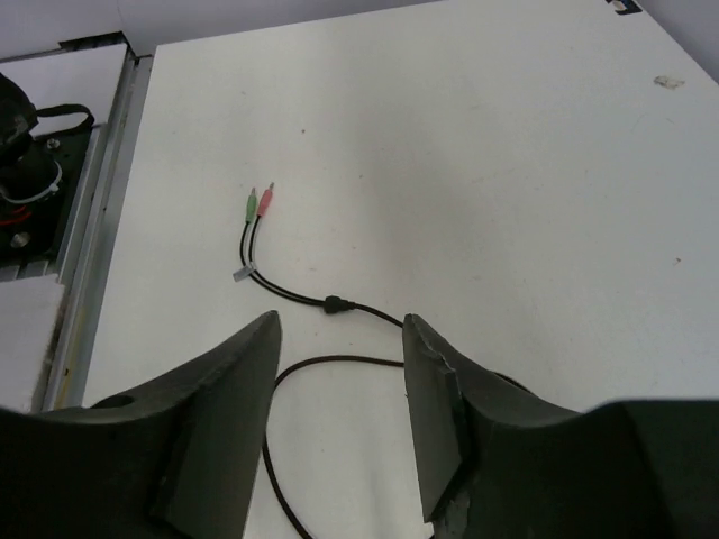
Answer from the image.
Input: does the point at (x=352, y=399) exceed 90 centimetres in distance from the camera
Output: no
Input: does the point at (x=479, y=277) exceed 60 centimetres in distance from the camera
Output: no
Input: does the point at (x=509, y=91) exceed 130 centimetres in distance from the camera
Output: no
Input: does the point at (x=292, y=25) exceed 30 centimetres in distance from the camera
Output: yes
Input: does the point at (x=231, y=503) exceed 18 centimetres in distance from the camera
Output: no
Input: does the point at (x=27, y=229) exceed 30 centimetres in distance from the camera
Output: yes
